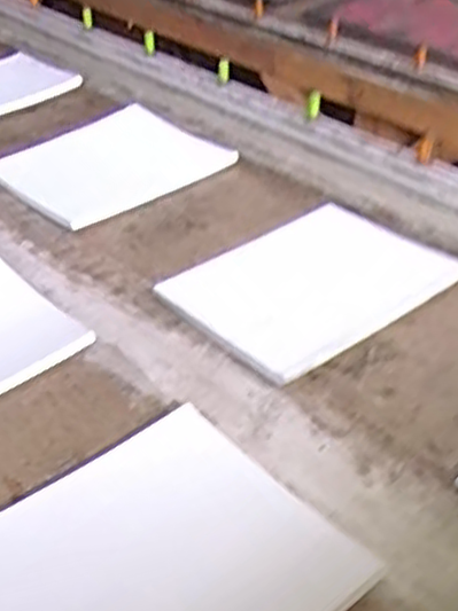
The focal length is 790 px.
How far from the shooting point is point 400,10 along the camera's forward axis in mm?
1677

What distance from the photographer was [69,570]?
0.577m

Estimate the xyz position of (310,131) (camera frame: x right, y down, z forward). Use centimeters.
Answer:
(11.1, -24.0, 114.5)

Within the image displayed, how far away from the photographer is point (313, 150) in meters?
1.131

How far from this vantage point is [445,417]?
712 millimetres

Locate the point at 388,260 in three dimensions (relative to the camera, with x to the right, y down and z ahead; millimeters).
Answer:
(174, -47, 900)

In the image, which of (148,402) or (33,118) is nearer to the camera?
(148,402)

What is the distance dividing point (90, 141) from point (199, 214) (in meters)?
0.290

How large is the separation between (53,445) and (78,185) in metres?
0.564

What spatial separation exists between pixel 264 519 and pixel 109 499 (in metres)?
0.127

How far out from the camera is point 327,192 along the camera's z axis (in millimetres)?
1049

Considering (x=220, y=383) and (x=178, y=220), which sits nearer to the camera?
(x=220, y=383)

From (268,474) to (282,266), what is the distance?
0.294 meters

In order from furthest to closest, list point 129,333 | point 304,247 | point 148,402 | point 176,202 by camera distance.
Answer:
point 176,202 → point 304,247 → point 129,333 → point 148,402

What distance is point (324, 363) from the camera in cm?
76.9

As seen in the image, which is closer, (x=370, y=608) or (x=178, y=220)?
(x=370, y=608)

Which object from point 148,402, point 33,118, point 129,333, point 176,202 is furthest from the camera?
point 33,118

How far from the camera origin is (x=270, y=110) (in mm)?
1197

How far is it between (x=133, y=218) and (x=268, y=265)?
0.680ft

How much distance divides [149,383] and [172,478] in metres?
0.137

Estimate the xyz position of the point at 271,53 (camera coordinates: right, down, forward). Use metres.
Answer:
(0.081, -0.501, 1.659)

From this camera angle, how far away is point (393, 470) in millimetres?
665

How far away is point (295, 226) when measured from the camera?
3.140ft
